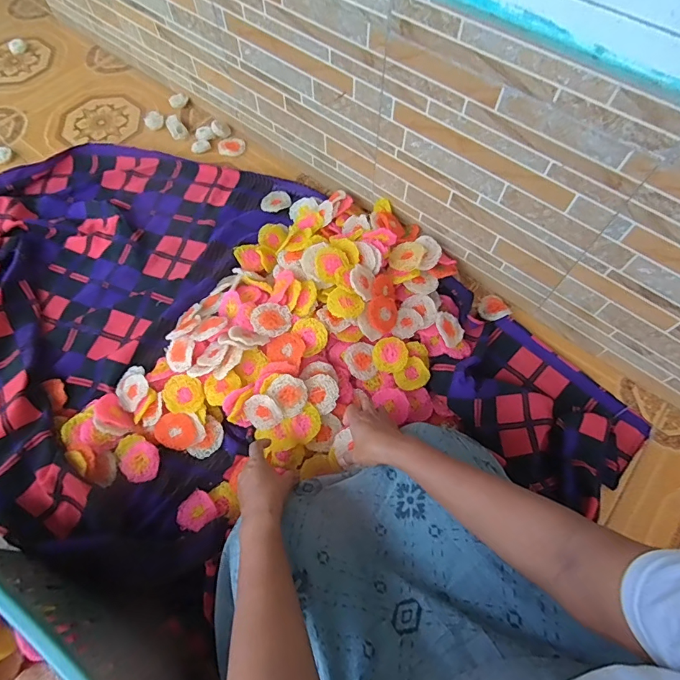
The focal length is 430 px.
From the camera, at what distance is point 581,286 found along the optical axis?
68.1cm

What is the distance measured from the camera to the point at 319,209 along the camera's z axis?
2.868ft

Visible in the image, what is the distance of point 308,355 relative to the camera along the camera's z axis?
0.73m

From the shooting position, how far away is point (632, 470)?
2.219 ft

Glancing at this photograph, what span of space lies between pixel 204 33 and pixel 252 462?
840mm

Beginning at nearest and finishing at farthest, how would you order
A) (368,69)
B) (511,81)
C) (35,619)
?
(35,619) < (511,81) < (368,69)

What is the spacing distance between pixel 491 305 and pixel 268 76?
2.031ft

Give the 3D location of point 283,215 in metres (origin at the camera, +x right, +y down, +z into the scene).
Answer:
(-0.124, -0.270, 0.927)

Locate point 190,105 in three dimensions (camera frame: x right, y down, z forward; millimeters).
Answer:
(-375, -589, 1067)

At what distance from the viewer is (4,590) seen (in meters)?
0.43

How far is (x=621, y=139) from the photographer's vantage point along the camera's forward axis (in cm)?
49.9

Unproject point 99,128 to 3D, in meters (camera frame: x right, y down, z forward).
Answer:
(-0.582, -0.511, 1.030)

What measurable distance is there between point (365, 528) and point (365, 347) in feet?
0.99

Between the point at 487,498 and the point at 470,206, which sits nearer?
the point at 487,498

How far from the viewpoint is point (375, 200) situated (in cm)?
88.3

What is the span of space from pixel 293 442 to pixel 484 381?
33.4cm

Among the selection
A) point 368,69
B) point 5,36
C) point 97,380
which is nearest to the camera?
point 368,69

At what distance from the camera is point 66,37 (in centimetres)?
118.0

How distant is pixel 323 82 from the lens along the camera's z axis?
2.438ft

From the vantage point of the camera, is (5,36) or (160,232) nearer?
(160,232)

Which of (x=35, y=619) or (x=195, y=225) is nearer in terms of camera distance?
(x=35, y=619)

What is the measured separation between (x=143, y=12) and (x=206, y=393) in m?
0.86

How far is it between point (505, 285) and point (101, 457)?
76.4cm
